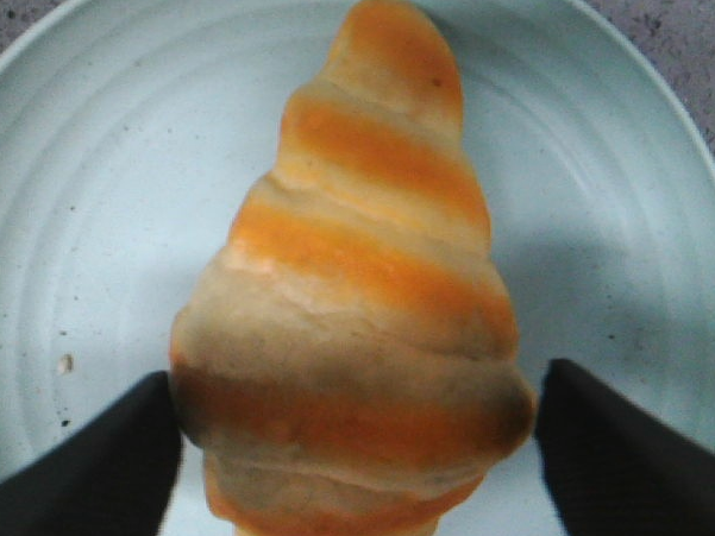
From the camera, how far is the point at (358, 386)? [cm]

11.2

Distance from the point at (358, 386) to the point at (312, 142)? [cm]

5.3

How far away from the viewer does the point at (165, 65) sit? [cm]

14.3

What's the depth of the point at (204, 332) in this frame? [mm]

120

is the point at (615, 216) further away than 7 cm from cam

Yep.

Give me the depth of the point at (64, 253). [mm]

145

